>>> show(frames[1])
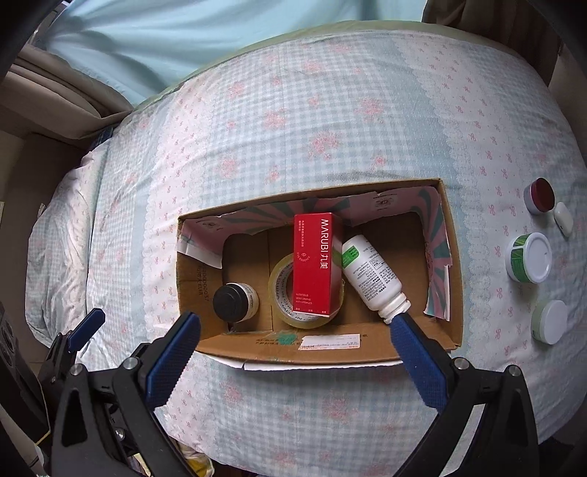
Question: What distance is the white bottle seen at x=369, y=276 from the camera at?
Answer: Roughly 238 mm from the viewpoint.

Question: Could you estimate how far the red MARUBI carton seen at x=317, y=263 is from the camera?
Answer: About 224 mm.

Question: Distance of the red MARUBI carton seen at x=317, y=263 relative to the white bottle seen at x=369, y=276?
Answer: roughly 64 mm

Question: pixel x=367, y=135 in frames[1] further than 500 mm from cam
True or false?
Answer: false

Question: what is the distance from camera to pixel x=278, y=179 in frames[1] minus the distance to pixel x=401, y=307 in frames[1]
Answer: Depth difference is 108 mm.

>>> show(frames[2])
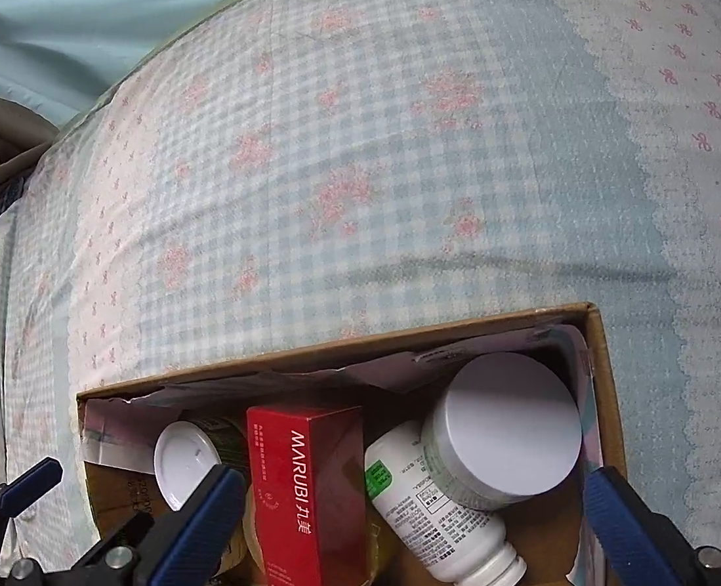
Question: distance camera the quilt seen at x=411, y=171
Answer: Close to 261 mm.

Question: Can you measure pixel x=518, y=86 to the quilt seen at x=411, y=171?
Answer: ~101 mm

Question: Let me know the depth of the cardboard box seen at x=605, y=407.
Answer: That's 110 mm.

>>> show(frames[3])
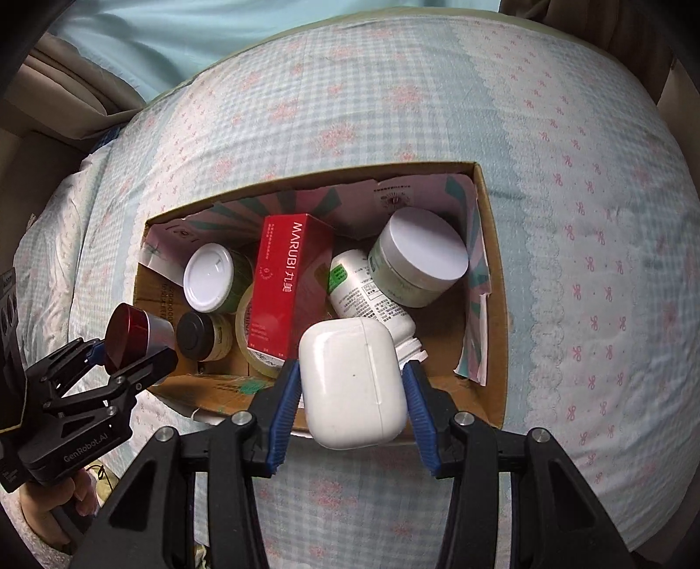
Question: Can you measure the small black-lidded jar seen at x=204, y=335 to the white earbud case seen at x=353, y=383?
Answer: Just about 199 mm.

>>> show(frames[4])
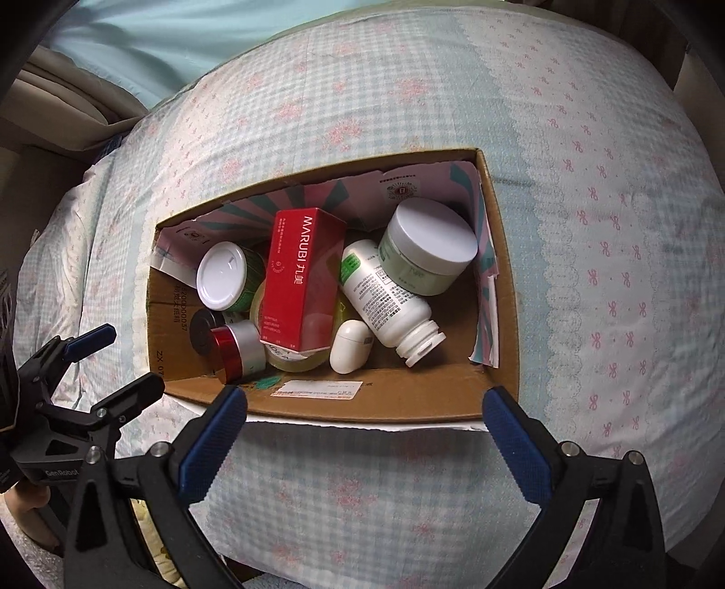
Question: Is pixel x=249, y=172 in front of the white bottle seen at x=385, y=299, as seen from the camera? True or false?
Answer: false

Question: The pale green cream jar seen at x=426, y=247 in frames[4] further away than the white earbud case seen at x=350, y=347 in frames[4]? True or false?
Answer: false

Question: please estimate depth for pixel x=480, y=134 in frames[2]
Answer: Close to 247 mm.

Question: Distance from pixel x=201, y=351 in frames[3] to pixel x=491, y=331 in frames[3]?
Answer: Close to 256 mm.

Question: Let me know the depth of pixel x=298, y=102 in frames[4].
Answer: That's 306 mm.

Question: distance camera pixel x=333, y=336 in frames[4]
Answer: Approximately 223 mm.

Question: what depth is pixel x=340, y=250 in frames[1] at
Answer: 246 mm.

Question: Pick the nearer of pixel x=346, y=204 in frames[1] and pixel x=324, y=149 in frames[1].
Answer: The closer one is pixel x=346, y=204 in frames[1].

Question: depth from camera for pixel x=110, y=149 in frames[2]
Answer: Roughly 459 mm.

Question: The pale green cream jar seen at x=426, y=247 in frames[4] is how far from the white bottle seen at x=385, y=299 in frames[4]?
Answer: It comes to 51 mm.

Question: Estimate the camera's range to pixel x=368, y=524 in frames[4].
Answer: It's 236 mm away.

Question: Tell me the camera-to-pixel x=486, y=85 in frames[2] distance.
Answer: Maybe 253 mm.

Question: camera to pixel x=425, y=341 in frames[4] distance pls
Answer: Close to 201 mm.

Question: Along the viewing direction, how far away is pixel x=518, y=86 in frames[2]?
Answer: Estimated at 243 mm.

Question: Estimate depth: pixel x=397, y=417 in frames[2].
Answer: Roughly 228 mm from the viewpoint.

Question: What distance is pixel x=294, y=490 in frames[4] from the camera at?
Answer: 263 mm or so.

